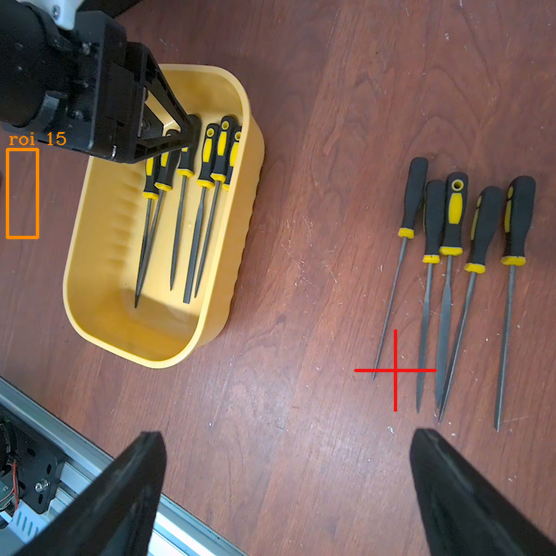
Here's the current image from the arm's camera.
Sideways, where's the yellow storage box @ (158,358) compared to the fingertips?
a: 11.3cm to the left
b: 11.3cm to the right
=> a
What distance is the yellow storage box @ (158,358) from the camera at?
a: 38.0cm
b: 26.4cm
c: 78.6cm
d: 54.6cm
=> b
